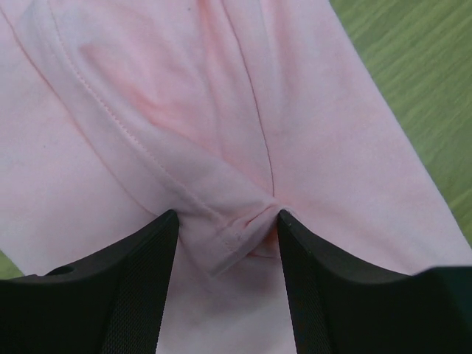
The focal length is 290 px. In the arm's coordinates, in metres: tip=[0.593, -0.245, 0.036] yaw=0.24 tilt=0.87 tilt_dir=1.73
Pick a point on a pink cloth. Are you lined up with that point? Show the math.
Pink cloth: at (230, 112)
Going straight down, the gripper lands at: (226, 211)
Error right in the picture ~ 0.002 m
Error up in the picture ~ 0.052 m
Picture right, in the arm's axes = (cos(yaw), sin(yaw)) = (cos(0.24), sin(0.24)) = (0.971, 0.238)
Picture up, in the arm's axes = (-sin(yaw), cos(yaw)) = (-0.238, 0.971)
Move = error right * picture right + error up * picture up = 0.002 * (0.971, 0.238) + 0.052 * (-0.238, 0.971) = (-0.010, 0.051) m
Target = tip + move = (0.593, -0.245) + (-0.010, 0.051) = (0.583, -0.194) m
Length of the move = sqrt((-0.010)**2 + 0.051**2) = 0.052 m
Lined up (within 0.02 m)? 0.052 >= 0.02, so no
